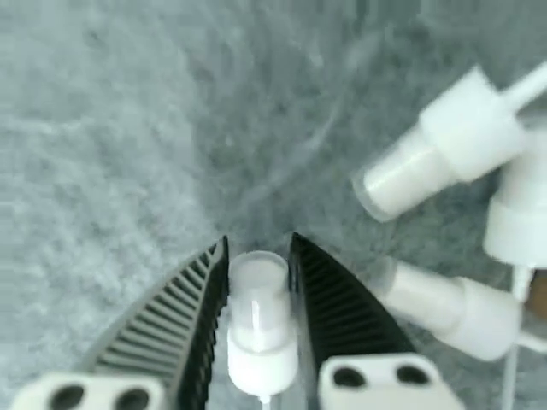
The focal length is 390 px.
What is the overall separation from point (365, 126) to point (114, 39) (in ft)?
0.238

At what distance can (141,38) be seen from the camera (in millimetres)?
102

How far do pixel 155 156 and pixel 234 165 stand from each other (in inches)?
0.93

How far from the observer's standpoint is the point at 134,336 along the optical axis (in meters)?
0.090

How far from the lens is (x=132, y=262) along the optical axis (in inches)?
5.06

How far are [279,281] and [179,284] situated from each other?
3.1 cm

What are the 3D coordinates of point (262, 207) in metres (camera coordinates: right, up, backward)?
(-0.003, 0.000, -0.121)

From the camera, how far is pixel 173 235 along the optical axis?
4.91 inches

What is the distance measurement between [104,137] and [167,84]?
2.5 cm

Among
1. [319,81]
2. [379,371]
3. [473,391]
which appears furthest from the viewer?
[473,391]

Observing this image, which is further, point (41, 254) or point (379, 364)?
point (41, 254)

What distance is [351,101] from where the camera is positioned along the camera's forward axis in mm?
109

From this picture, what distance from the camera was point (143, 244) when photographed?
12.6 centimetres

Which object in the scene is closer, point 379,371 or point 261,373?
point 379,371

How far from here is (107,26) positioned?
3.99 inches

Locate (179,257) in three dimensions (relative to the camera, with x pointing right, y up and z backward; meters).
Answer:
(-0.031, -0.016, -0.128)

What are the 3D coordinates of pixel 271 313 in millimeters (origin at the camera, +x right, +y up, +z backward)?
(-1, -33, -121)

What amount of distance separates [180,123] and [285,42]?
1.44 inches

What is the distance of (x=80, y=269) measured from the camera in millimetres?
129

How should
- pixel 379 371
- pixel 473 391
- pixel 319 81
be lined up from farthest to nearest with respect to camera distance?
pixel 473 391, pixel 319 81, pixel 379 371

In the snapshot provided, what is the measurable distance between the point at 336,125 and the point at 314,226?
1.28 inches

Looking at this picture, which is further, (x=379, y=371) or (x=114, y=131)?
(x=114, y=131)

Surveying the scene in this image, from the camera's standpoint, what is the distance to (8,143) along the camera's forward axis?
4.46 inches
